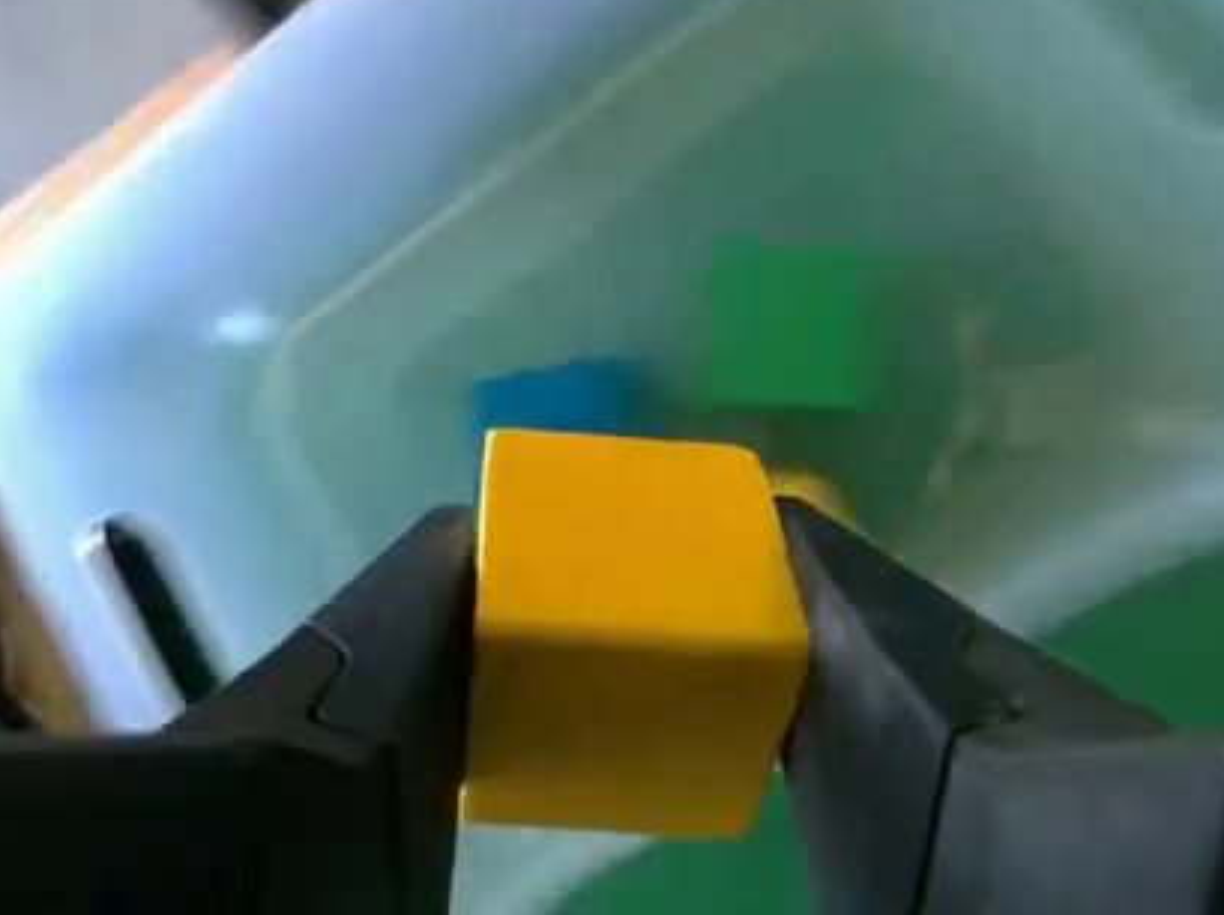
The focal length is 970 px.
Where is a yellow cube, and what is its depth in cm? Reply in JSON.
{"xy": [632, 623], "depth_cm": 8.4}
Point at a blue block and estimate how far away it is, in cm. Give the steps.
Location: (567, 399)
Edges: (473, 403), (658, 394)
Apparent size = sqrt((658 - 473)^2 + (403 - 394)^2) = 185 px
Physical size: about 4.0 cm
Distance from the camera = focal length * physical size / apparent size = 970 * 4.0 / 185 = 21.0 cm
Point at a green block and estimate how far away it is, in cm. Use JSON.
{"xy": [788, 327], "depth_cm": 19.5}
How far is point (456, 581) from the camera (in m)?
0.085
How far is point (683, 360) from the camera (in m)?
0.210
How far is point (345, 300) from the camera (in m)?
0.236
